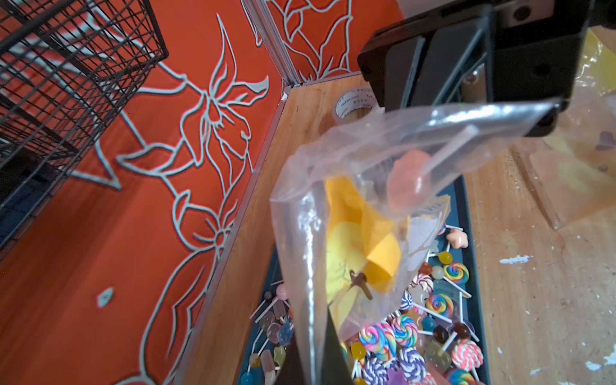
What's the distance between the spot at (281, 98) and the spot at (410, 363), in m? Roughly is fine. about 0.60m
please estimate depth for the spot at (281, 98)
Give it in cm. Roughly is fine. about 62cm
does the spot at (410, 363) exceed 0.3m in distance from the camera nope
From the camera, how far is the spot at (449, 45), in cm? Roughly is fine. about 11cm
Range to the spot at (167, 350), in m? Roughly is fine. about 0.33m
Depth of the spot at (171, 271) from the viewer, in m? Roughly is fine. about 0.34m
